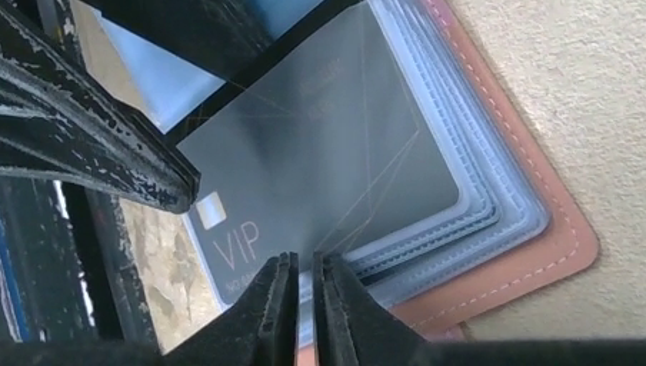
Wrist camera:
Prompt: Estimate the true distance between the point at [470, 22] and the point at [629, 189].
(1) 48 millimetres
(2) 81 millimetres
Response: 1

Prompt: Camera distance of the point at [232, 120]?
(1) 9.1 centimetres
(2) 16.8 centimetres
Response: 2

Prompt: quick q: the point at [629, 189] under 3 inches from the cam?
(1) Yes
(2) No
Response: 2

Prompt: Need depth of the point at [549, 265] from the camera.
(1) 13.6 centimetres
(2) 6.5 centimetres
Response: 1

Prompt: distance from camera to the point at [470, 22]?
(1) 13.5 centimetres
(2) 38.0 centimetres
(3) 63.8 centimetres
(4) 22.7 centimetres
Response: 1

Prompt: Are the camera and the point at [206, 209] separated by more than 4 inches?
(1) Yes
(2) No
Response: 1

